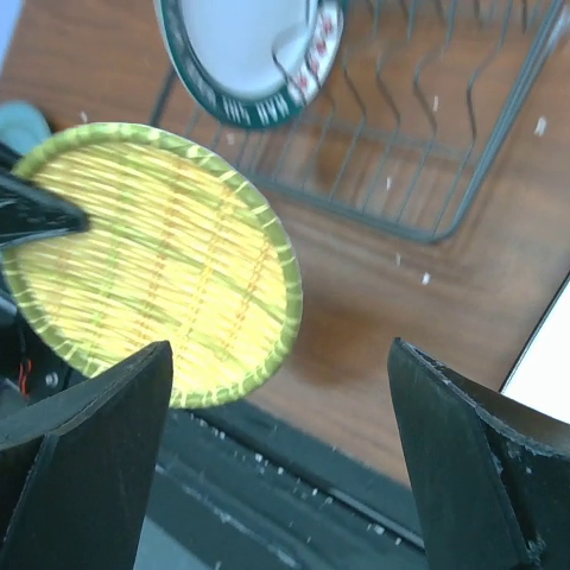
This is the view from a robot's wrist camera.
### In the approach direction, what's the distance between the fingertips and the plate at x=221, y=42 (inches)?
10 inches.

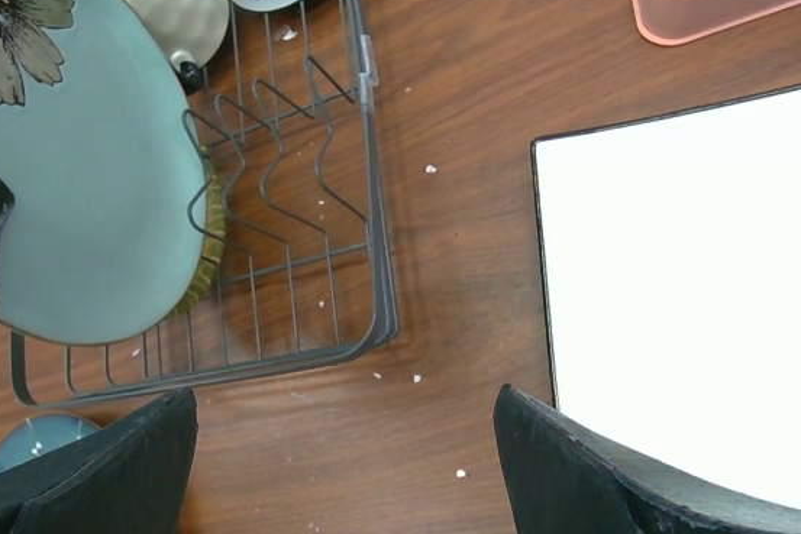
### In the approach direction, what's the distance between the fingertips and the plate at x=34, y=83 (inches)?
8 inches.

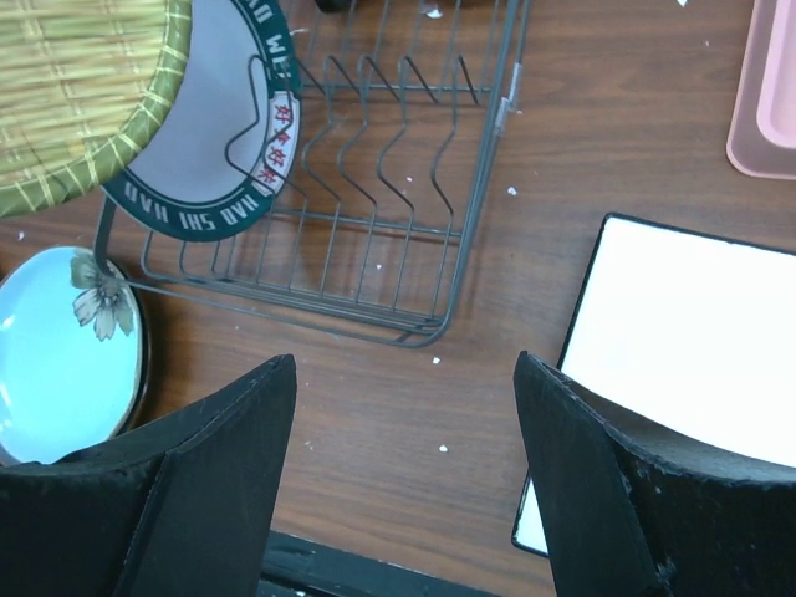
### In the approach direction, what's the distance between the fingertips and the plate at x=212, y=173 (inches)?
8 inches.

